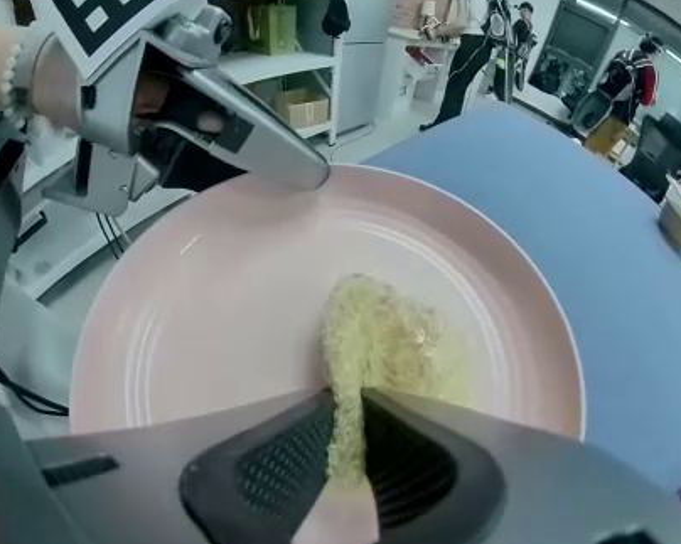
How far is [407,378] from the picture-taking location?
4.44 inches

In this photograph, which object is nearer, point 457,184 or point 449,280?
point 449,280

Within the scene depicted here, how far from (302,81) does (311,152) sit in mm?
1783

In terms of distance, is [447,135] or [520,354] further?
[447,135]

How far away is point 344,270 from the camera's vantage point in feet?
0.52

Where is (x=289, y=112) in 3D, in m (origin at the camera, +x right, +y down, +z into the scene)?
(-0.307, -0.935, 1.313)

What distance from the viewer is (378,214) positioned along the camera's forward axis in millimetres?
176

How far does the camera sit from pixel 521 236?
0.20m

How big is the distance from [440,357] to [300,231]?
0.11m

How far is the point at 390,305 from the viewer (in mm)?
125

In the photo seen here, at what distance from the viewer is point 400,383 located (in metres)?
0.11

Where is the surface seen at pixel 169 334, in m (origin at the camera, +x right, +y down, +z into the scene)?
(-0.095, 0.035, 0.124)

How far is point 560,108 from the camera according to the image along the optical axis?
103.35 inches

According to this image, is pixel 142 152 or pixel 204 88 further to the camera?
pixel 142 152

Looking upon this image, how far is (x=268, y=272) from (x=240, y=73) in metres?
1.28

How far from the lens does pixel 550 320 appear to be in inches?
4.76

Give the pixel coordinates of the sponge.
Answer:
(388, 336)

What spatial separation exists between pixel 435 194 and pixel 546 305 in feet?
0.34
